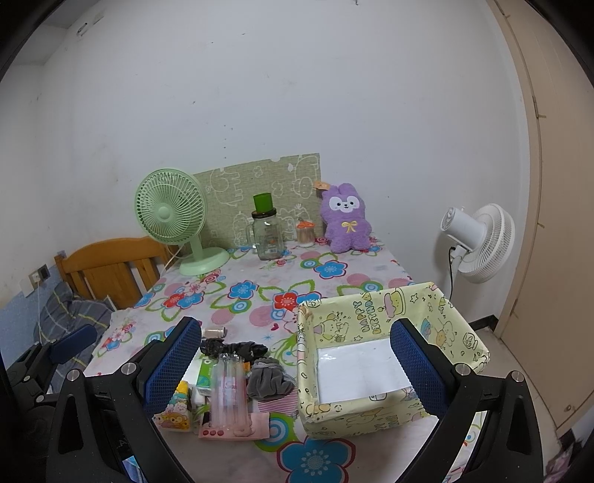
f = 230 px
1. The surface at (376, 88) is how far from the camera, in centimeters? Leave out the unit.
57.4
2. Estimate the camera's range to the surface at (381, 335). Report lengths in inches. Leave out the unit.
12.0
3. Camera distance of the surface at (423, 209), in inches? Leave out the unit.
29.1
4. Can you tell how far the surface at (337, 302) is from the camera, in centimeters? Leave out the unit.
28.7
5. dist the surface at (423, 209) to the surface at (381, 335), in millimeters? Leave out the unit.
623
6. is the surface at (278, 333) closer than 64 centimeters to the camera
yes
